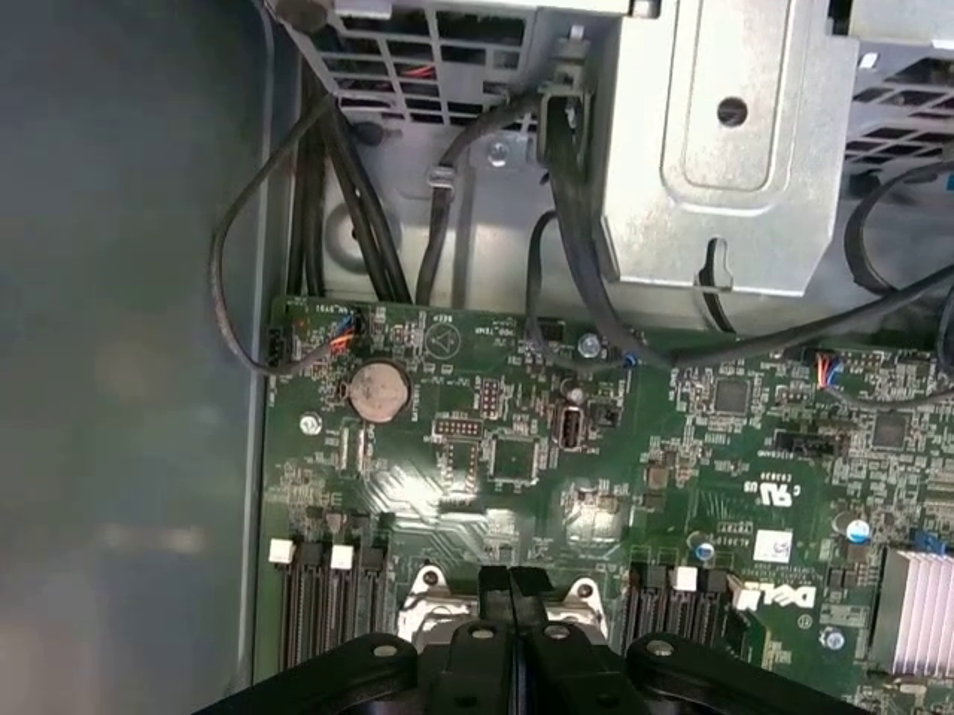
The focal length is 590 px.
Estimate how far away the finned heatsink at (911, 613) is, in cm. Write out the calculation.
Real span ≈ 4.6 cm
Edges: (909, 676), (914, 552)
Span in the image = sqrt((914 - 909)^2 + (676 - 552)^2) = 124 px
Depth = focal length * real span / span in the image = 590 * 4.6 / 124 = 21.9 cm
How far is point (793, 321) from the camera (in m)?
0.218
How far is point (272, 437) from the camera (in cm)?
21.0
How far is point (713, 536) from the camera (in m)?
0.213
